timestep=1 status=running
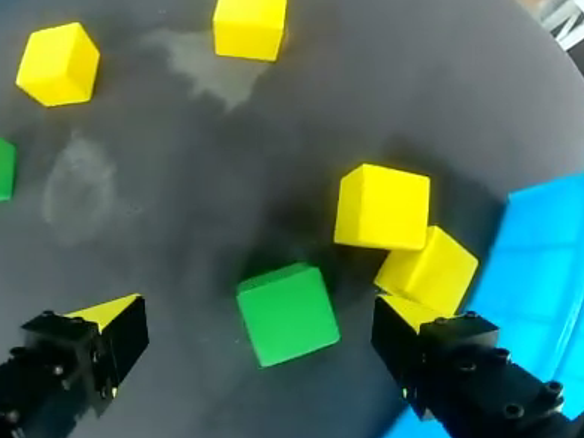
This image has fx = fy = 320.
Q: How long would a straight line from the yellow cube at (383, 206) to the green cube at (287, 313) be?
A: 0.050 m.
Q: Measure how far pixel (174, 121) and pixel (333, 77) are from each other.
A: 0.080 m.
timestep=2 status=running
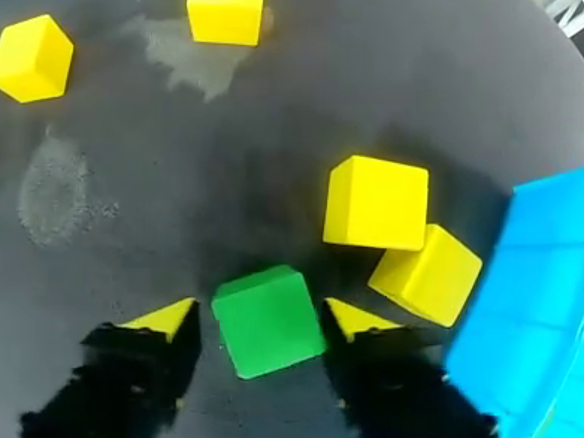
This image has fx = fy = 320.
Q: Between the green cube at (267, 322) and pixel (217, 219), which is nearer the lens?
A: The green cube at (267, 322).
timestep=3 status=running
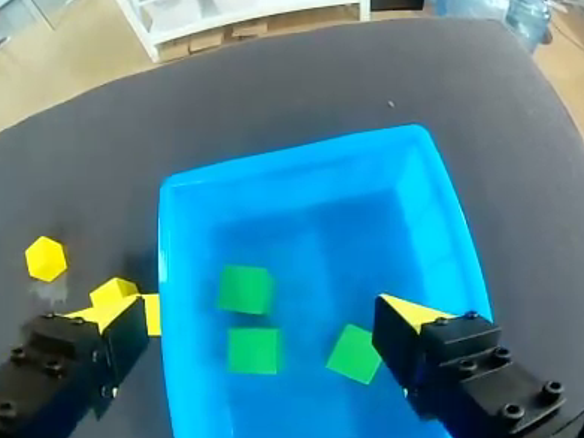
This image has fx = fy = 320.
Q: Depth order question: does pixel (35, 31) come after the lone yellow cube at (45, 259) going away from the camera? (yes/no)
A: Yes.
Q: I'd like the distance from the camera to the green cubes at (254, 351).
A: 0.176 m.
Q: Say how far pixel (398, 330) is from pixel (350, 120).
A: 0.212 m.
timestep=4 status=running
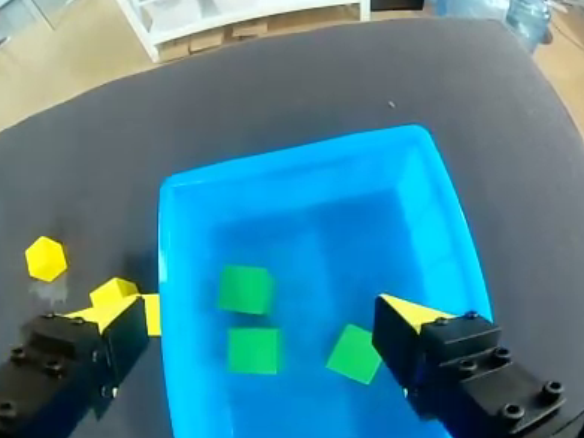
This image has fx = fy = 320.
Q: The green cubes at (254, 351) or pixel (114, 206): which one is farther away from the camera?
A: Pixel (114, 206).
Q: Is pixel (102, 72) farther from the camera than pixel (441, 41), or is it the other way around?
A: Pixel (102, 72).
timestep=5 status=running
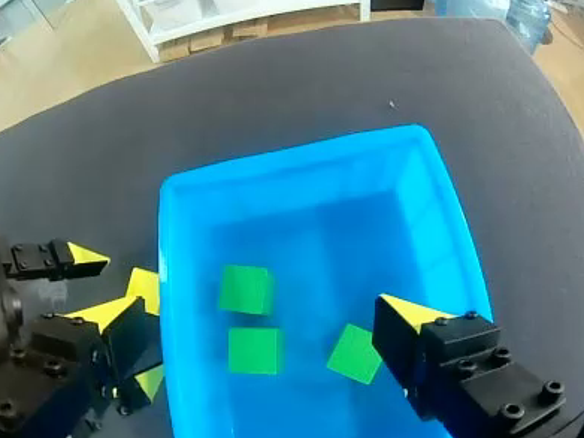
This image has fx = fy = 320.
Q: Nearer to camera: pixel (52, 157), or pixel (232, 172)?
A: Pixel (232, 172).
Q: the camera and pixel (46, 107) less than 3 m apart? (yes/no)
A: Yes.
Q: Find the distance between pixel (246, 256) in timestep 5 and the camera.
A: 0.230 m.
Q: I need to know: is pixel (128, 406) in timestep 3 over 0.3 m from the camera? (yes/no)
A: No.
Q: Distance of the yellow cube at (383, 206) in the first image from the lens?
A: 0.110 m.
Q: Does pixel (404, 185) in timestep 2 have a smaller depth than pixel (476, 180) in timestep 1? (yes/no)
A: Yes.
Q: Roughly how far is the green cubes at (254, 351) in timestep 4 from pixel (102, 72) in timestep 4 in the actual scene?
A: 1.946 m.
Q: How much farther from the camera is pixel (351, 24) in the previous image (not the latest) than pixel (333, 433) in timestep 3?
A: 0.133 m.
